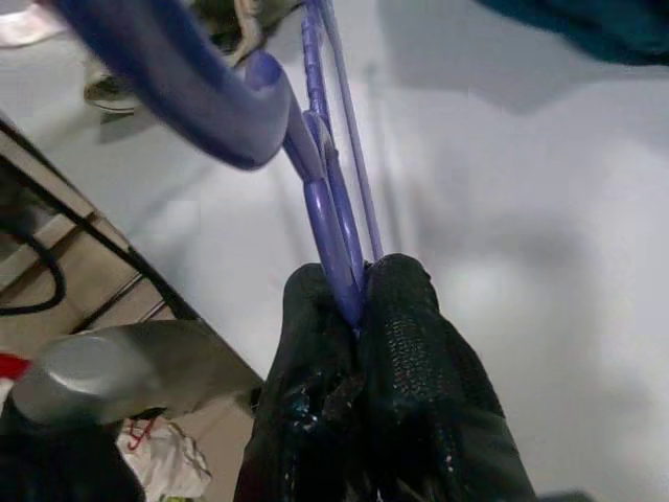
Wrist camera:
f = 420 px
Operator: What depth would a depth sensor at the camera report for pixel (491, 260) in inches? Format: JSON
Robot: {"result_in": 8.6}
Operator: If I drew a straight line from pixel (418, 271) to pixel (211, 476), how long would it be in inches? Format: JSON
Robot: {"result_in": 38.2}
Operator: Compare pixel (247, 241) with pixel (418, 271): which one is closer to the camera? Format: JSON
Robot: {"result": "pixel (418, 271)"}
Operator: What's the as-the-crow-flies distance from pixel (502, 273) to pixel (491, 260) in inches? Format: JSON
Robot: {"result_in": 0.3}
Operator: Give the range difference of pixel (211, 476) relative to pixel (502, 273). Answer in inches. Format: JSON
Robot: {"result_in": 26.4}
